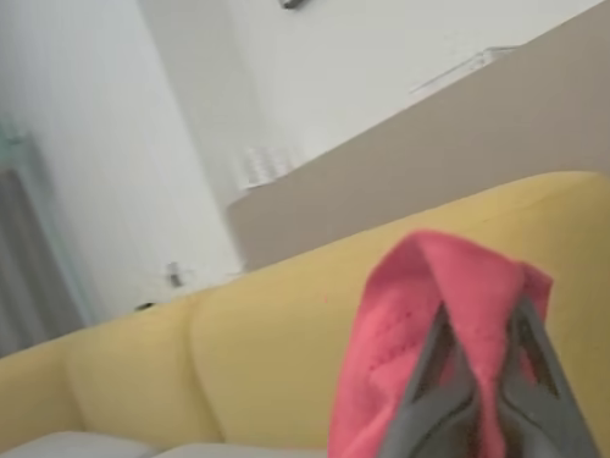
Relative to the camera, is pixel column 517, row 1 nearer than pixel column 287, row 92?
[A] No
[B] Yes
[B]
Relative to the camera, is pixel column 188, row 83 nearer than pixel column 343, row 187?
[A] Yes
[B] No
[B]
Relative to the camera, is pixel column 193, row 120 nearer than pixel column 83, row 369?
[A] No
[B] Yes
[B]
Based on this photo, what's the distance between pixel column 287, row 92 and pixel column 343, row 187?
[A] 0.63 m
[B] 2.33 m
[C] 1.22 m
[A]
How far does pixel column 175, row 167 lie from the point of view of this shot?
[A] 6.81 m
[B] 3.77 m
[C] 2.08 m
[C]
Please determine how far apart pixel column 188, row 83 and pixel column 175, row 167 are.
[A] 0.42 m
[B] 0.27 m
[B]
